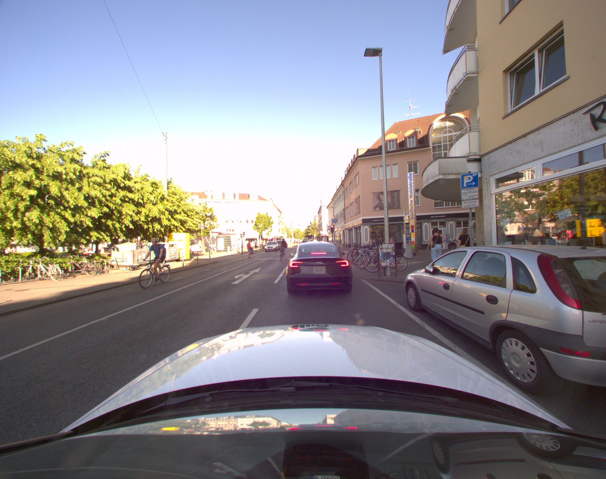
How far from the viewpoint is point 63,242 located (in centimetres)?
1145

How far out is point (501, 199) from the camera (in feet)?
26.7

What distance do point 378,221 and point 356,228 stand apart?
587 centimetres

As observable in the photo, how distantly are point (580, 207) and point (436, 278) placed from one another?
962 cm

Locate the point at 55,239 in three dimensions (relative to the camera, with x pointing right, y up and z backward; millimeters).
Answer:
(-12036, -63, -10841)

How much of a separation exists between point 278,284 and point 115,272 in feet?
36.2

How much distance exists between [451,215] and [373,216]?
8010 millimetres

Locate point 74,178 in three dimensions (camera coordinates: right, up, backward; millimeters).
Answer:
(-11823, 2991, -11525)

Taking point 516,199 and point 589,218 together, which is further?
point 516,199

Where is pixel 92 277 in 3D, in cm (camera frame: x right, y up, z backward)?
(-1043, -191, -1101)

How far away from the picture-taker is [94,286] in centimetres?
909

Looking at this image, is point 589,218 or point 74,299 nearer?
point 589,218

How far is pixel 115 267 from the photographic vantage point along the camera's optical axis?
14546 millimetres

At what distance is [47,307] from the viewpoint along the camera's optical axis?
630 centimetres

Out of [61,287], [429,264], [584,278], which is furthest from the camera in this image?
[61,287]

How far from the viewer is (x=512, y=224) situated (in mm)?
8211

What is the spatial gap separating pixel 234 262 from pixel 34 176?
1087 centimetres

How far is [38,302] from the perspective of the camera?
671 centimetres

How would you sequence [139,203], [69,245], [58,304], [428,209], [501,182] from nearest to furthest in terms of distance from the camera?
[58,304] → [501,182] → [69,245] → [139,203] → [428,209]

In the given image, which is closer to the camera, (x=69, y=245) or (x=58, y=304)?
(x=58, y=304)

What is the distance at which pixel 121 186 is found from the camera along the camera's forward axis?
46.9 feet

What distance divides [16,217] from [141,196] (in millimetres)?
6365

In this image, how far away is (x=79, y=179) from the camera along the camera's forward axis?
1254cm
